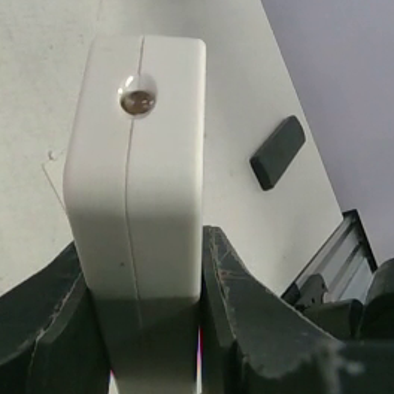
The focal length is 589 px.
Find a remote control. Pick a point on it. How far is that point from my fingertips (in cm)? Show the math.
Where the fingertips would meet: pixel (156, 235), depth ≈ 14.9 cm
Remote control: pixel (137, 176), depth ≈ 8.0 cm
Ahead = object depth − fingertip depth = 8.0 − 14.9 = -6.9 cm
Right of the fingertips ≈ 0.0 cm
Down from the fingertips ≈ -1.6 cm
Distance = √(ahead² + right² + down²) = √((-6.9)² + 0.0² + (-1.6)²) = 7.1 cm
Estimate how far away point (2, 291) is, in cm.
30.8
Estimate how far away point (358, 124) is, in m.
0.798
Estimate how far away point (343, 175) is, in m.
0.825
